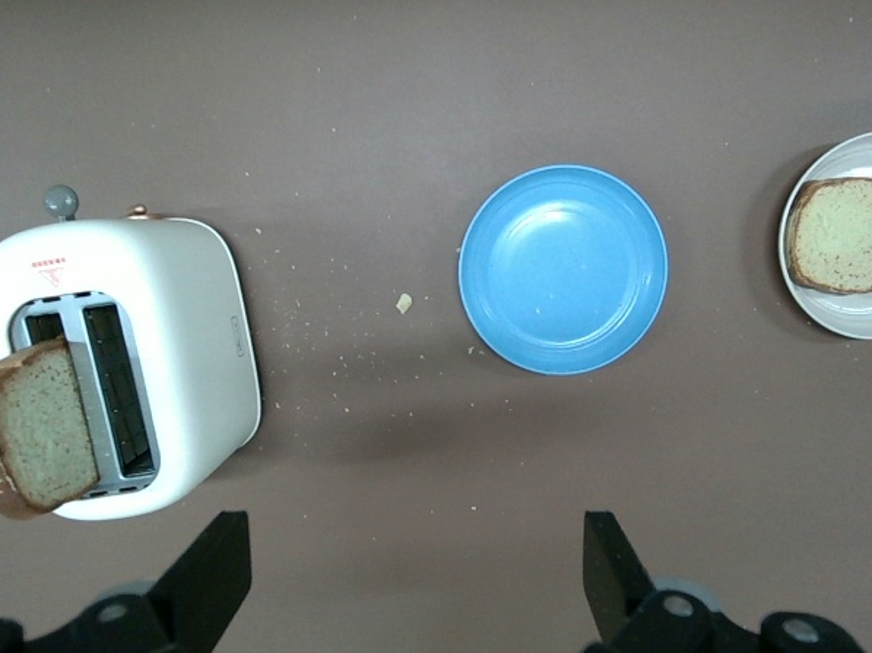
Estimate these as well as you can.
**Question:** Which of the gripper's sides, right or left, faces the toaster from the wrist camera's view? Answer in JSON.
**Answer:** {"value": "left"}

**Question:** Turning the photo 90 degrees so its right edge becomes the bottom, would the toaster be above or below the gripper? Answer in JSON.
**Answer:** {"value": "above"}

